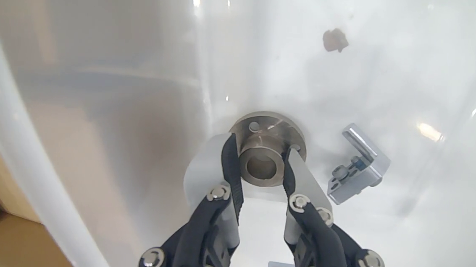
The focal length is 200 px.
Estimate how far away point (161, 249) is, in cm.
7.6
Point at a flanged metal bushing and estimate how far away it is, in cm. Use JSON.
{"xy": [274, 128], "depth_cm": 12.5}
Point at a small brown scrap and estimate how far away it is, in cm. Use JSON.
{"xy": [333, 40], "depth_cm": 10.5}
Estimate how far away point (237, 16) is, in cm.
10.5
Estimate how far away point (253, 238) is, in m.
0.195
